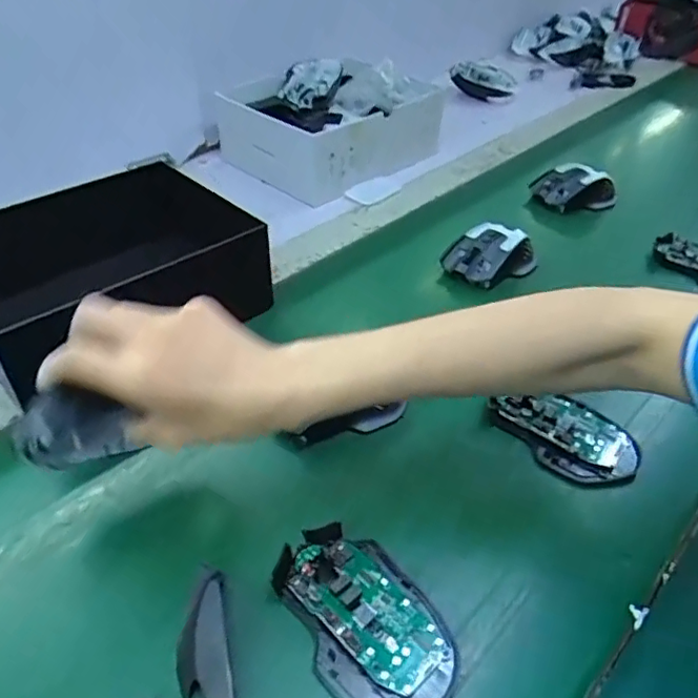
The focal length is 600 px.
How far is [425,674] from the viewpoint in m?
0.318

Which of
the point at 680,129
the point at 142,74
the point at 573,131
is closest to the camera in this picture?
the point at 573,131

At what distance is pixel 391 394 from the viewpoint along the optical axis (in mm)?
343

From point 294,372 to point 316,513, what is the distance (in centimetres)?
17.3

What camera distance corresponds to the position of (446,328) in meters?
0.350

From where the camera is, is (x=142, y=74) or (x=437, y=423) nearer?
(x=437, y=423)

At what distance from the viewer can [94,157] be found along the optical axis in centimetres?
130.4

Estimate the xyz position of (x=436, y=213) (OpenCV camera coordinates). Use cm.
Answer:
(9.9, -15.3, 67.7)

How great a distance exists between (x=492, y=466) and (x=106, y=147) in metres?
1.158

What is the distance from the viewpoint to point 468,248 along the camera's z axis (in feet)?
1.969

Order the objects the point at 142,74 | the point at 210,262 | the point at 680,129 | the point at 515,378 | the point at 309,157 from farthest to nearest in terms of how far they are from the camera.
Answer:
the point at 142,74 → the point at 680,129 → the point at 309,157 → the point at 210,262 → the point at 515,378

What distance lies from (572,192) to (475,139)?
0.269m

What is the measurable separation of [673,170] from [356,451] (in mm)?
878

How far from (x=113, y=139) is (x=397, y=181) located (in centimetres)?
79.3

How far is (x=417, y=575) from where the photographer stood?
489 millimetres

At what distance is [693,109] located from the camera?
989 millimetres

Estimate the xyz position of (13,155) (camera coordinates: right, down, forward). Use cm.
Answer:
(-70.4, -40.7, 125.8)

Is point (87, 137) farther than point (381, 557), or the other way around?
point (87, 137)

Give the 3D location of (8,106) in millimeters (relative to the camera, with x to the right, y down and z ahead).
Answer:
(-684, -488, 1207)

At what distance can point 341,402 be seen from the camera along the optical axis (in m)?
0.336

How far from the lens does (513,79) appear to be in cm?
104.6

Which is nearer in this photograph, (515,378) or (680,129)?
(515,378)

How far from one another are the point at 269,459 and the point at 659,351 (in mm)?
270
